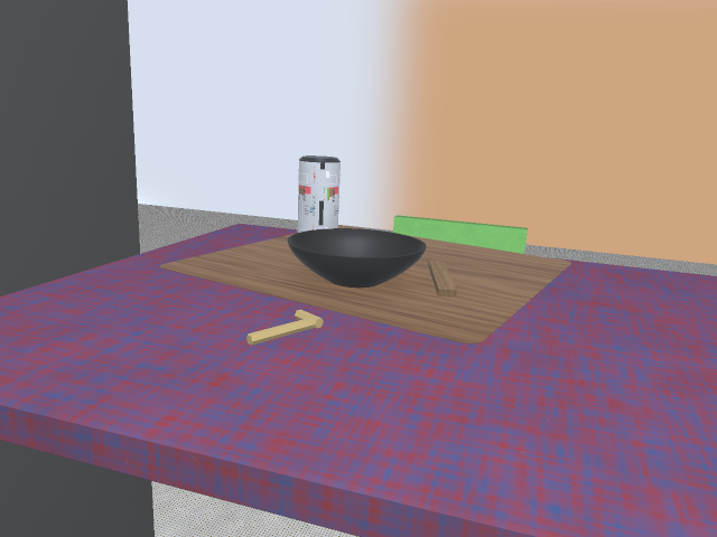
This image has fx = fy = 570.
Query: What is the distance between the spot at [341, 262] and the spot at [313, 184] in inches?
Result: 6.5
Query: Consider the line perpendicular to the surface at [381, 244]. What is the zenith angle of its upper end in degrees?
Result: 50
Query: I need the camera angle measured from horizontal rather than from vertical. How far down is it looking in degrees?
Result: 15
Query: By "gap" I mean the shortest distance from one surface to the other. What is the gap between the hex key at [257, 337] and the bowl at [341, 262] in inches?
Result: 3.0
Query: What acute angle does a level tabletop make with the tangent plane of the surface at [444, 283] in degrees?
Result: 1
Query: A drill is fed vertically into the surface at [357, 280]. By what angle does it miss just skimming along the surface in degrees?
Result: 54
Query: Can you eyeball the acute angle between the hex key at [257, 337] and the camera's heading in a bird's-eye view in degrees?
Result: 45
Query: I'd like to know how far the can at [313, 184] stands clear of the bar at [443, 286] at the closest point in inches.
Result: 4.8
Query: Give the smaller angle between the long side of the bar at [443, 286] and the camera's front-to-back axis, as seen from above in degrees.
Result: 2
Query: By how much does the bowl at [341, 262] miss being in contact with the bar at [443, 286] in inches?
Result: 1.2
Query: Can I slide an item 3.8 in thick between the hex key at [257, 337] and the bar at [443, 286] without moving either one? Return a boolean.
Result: true
